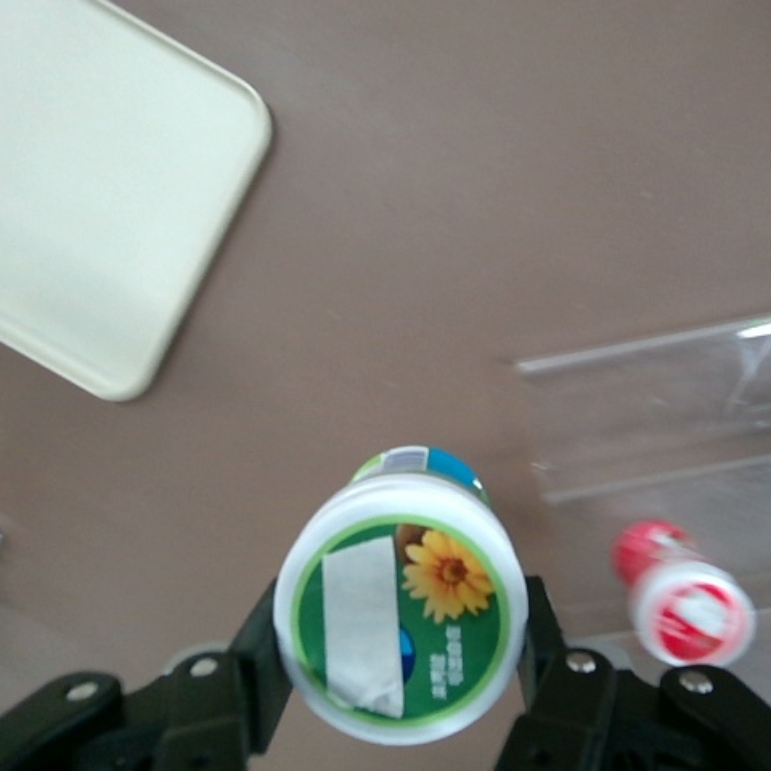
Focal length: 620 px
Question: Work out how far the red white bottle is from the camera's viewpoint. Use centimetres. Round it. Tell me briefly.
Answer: The camera is 32 centimetres from the red white bottle.

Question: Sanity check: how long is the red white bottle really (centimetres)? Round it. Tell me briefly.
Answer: I make the red white bottle about 10 centimetres.

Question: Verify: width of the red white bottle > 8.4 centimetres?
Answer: no

